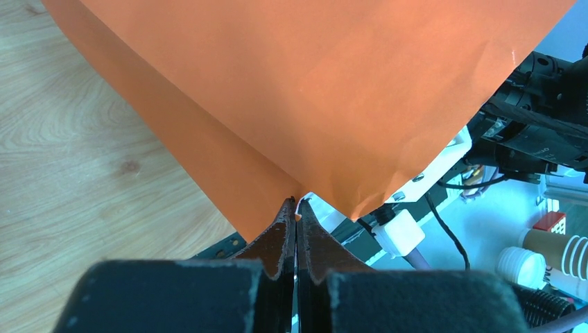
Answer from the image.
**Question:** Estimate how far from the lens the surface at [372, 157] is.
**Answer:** 131 millimeters

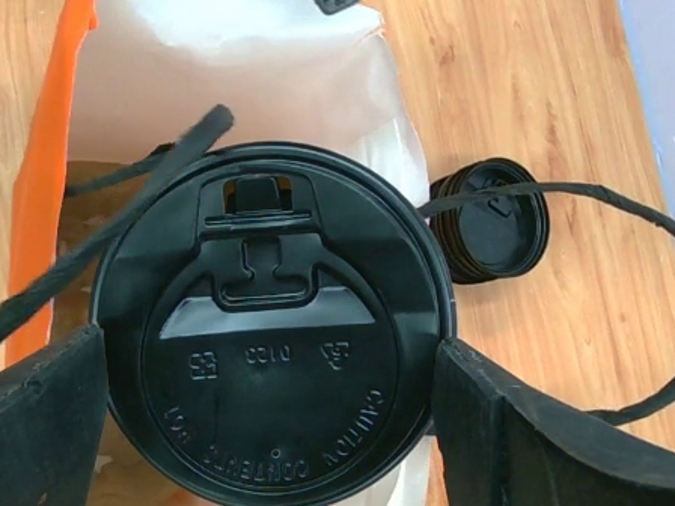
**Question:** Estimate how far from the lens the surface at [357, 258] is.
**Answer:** 144 millimeters

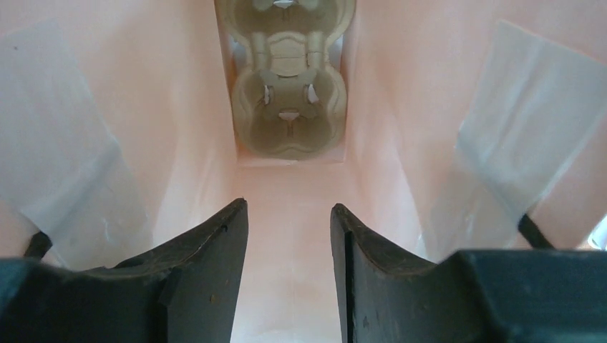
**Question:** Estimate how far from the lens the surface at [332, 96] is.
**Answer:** 287 millimeters

